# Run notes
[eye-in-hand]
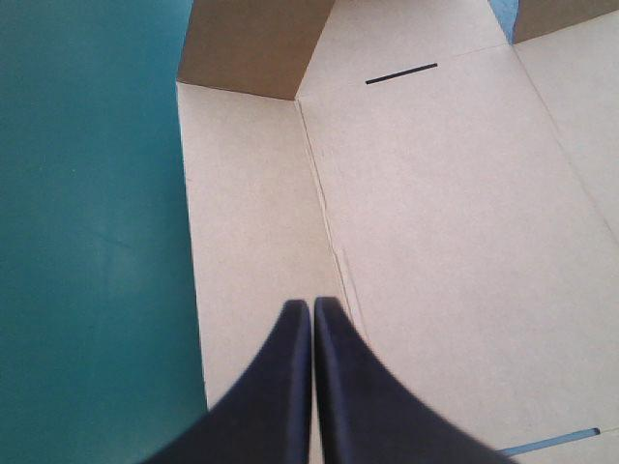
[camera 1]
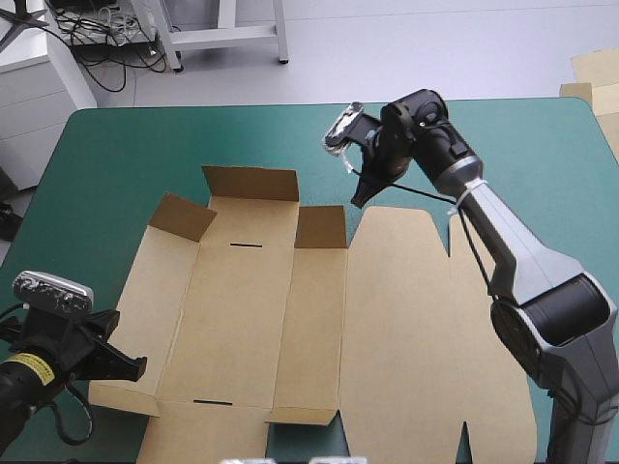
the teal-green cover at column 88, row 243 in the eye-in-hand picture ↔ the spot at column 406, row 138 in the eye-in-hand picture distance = 26 cm
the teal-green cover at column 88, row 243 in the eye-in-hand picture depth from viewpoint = 37 cm
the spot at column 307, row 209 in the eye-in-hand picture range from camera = 35 cm
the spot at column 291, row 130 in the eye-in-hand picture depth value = 39 cm
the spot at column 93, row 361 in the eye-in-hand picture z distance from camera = 33 cm
